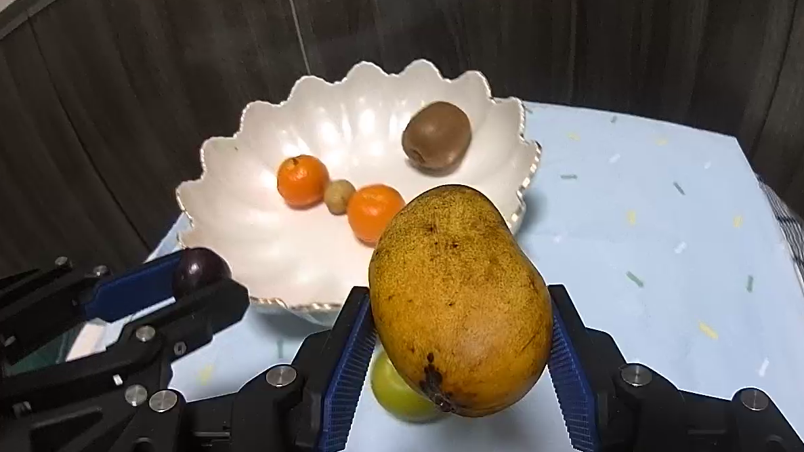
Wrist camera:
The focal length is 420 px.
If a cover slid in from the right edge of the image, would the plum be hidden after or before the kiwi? after
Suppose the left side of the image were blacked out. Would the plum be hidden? yes
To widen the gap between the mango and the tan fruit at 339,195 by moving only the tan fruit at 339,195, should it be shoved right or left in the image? left
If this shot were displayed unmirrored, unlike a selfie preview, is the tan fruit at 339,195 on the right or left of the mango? left
